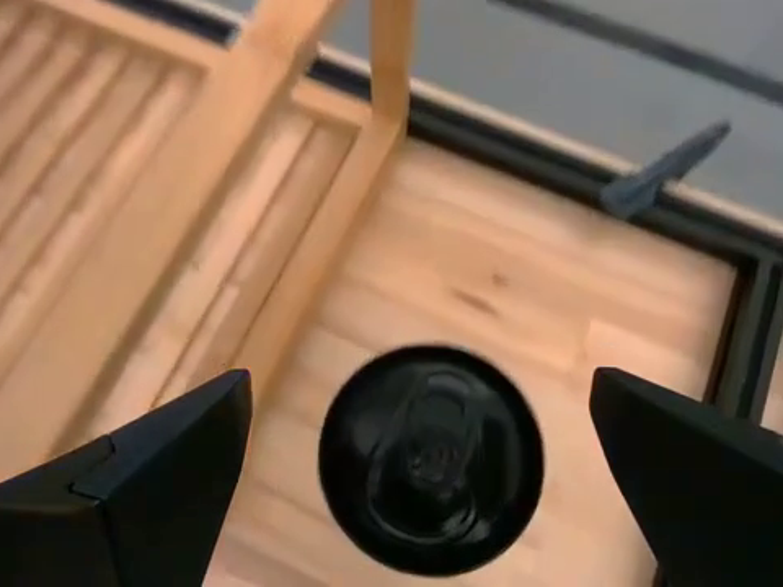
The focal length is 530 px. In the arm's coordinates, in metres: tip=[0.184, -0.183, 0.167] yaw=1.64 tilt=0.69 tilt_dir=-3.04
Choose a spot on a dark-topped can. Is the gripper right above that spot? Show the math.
Dark-topped can: pixel (429, 460)
Where the gripper would land: (421, 406)
Gap right in the image ≈ 0.002 m
Gap up in the image ≈ -0.013 m
Image right, in the arm's axes = (cos(yaw), sin(yaw)) = (cos(1.64), sin(1.64)) = (-0.069, 0.998)
Image up, in the arm's axes = (-sin(yaw), cos(yaw)) = (-0.998, -0.069)
Move = gap right * image right + gap up * image up = 0.002 * (-0.069, 0.998) + (-0.013) * (-0.998, -0.069) = (0.013, 0.003) m
New position = tip + move = (0.184, -0.183) + (0.013, 0.003) = (0.197, -0.180) m
Length of the move = sqrt(0.013^2 + 0.003^2) = 0.013 m
Lined up (within 0.02 m)? 0.013 < 0.02, so yes
